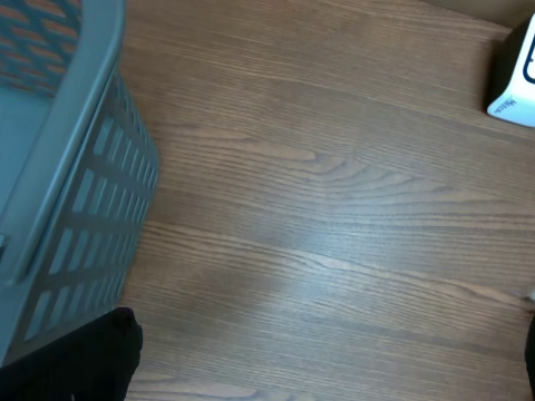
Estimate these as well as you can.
**Along the approach vector, what's the offset from the TCP to the grey plastic lattice basket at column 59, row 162 in cm?**
8.0

**From the wrist camera view, is the grey plastic lattice basket on the gripper's left side?**
Yes

**In the wrist cam view, is the grey plastic lattice basket up or down from where the gripper points, and by how much in cm?**
up: 1.8

